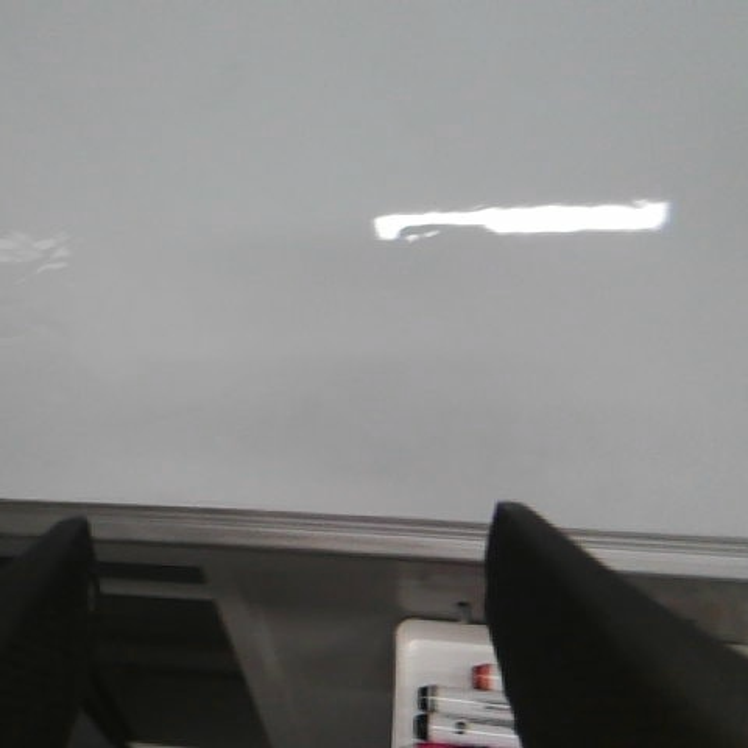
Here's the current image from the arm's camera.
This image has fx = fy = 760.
the bare board at pixel 257,312 fingertip range = 23.1 cm.
